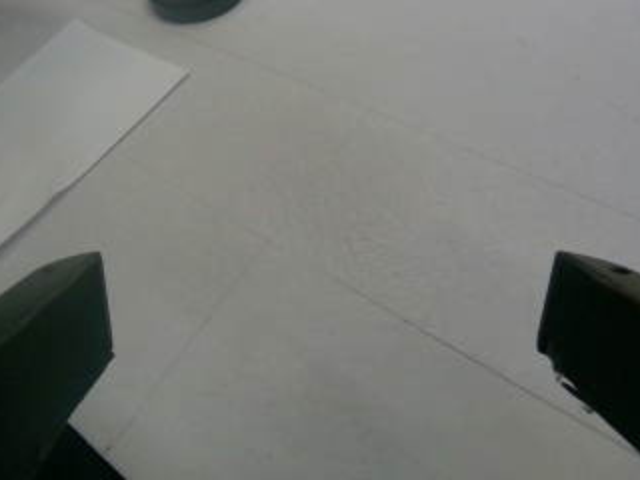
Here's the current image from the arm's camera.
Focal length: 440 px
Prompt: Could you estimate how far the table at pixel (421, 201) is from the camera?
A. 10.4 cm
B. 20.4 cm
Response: B. 20.4 cm

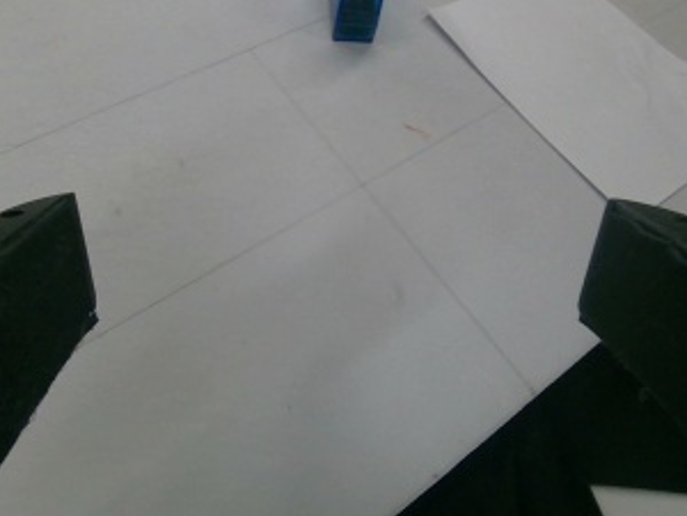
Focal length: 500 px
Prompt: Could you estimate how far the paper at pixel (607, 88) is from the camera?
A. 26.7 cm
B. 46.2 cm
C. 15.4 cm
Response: A. 26.7 cm

